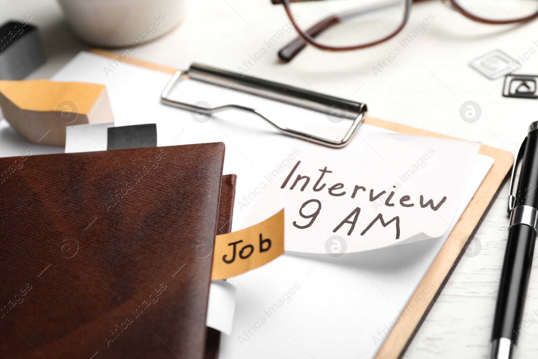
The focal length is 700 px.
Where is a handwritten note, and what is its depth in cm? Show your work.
Pixel: (370, 192)
Edges: (245, 220), (469, 172)
Apparent size = sqrt((469 - 245)**2 + (220 - 172)**2) = 229 px
Real size ~ 9.6 cm
Distance from the camera = focal length * real size / apparent size = 700 * 9.6 / 229 = 29.3 cm
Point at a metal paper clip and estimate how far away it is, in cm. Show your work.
Pixel: (272, 94)
Edges: (172, 78), (361, 120)
Apparent size = sqrt((361 - 172)**2 + (120 - 78)**2) = 194 px
Real size ~ 9.4 cm
Distance from the camera = focal length * real size / apparent size = 700 * 9.4 / 194 = 33.9 cm
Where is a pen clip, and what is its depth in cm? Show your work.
Pixel: (513, 177)
Edges: (508, 213), (525, 137)
Apparent size = sqrt((525 - 508)**2 + (213 - 137)**2) = 78 px
Real size ~ 3.2 cm
Distance from the camera = focal length * real size / apparent size = 700 * 3.2 / 78 = 28.7 cm
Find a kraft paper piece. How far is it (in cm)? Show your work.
Pixel: (248, 247)
Edges: (211, 272), (283, 226)
Apparent size = sqrt((283 - 211)**2 + (272 - 226)**2) = 85 px
Real size ~ 3.1 cm
Distance from the camera = focal length * real size / apparent size = 700 * 3.1 / 85 = 25.5 cm
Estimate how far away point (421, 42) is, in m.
0.39
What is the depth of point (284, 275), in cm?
27.0
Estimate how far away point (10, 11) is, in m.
0.45
